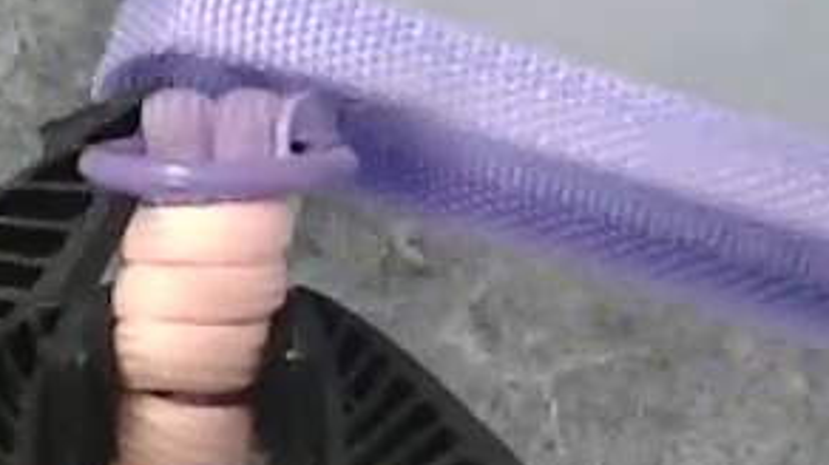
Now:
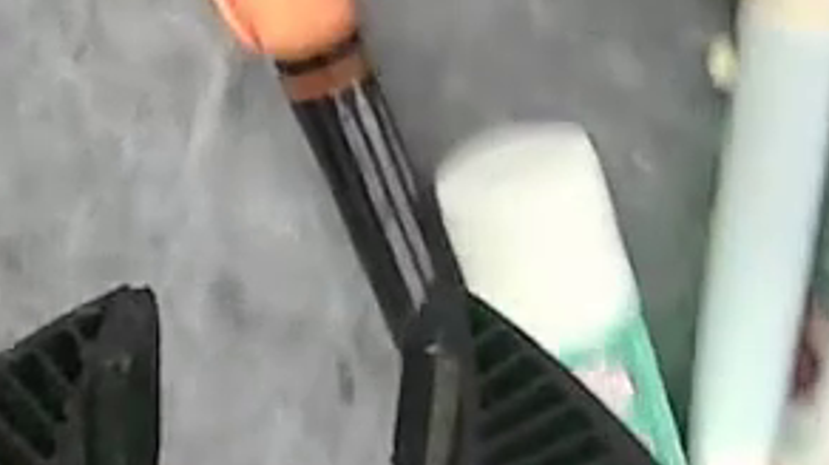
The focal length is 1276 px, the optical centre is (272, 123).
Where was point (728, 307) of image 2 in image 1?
out of view
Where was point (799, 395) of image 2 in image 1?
out of view
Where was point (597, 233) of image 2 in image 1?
out of view
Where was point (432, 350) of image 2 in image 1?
on the gripper
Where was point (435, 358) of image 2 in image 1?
on the gripper
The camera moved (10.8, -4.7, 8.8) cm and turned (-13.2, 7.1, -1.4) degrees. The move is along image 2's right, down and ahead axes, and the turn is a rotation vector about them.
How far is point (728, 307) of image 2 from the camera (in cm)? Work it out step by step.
Match in image 1: out of view, so can't triangulate
Estimated depth ≈ 17.1 cm
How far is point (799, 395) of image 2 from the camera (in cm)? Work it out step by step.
Match in image 1: out of view, so can't triangulate
Estimated depth ≈ 17.4 cm
